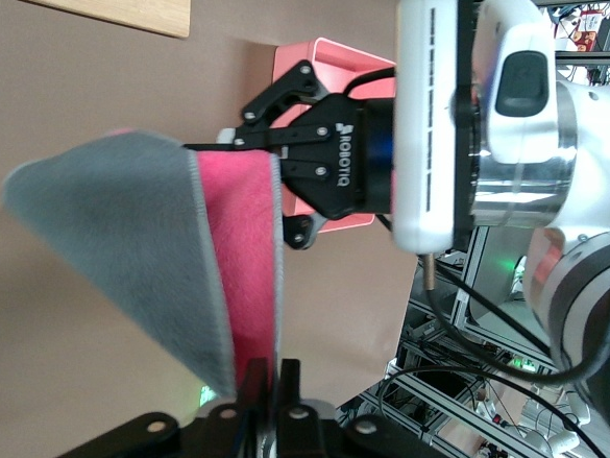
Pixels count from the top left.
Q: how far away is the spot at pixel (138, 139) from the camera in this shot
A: 20.7 cm
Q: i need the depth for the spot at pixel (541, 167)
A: 20.9 cm
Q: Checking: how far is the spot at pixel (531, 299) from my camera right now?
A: 28.9 cm
